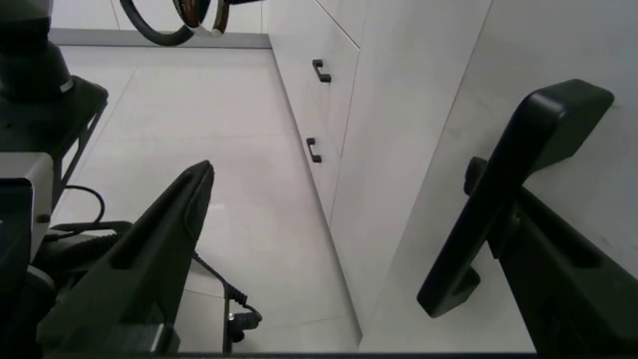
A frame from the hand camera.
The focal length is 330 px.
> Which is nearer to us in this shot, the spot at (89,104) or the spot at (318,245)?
The spot at (89,104).
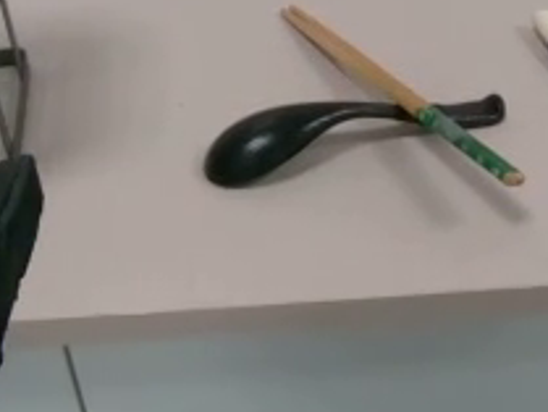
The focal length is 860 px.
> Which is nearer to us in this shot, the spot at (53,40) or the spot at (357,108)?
The spot at (357,108).
